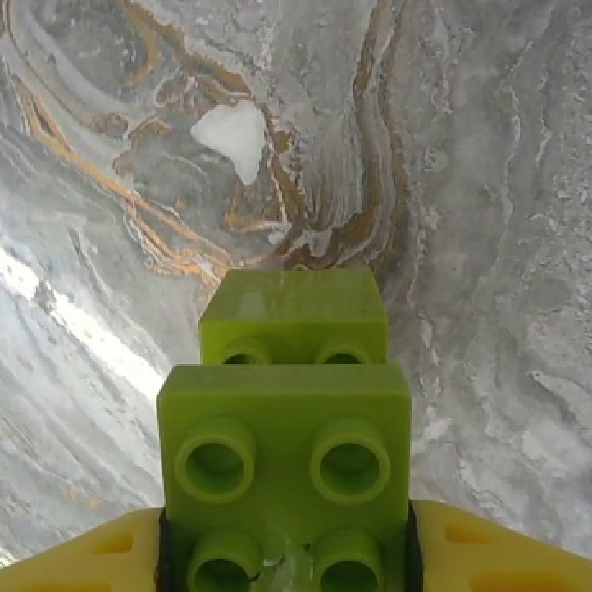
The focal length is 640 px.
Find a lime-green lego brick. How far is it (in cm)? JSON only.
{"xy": [299, 317], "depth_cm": 11.2}
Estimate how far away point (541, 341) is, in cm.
18.4
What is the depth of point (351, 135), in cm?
16.9
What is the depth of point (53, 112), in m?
0.172
